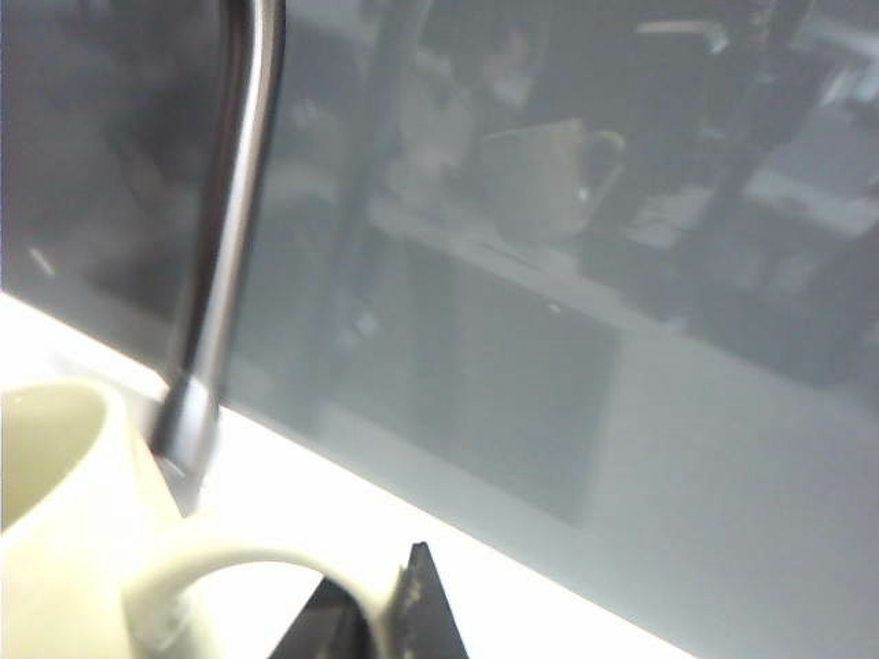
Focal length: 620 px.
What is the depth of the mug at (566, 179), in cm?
28.9
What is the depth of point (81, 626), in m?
0.073
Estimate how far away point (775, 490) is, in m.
0.330
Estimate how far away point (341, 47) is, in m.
0.303
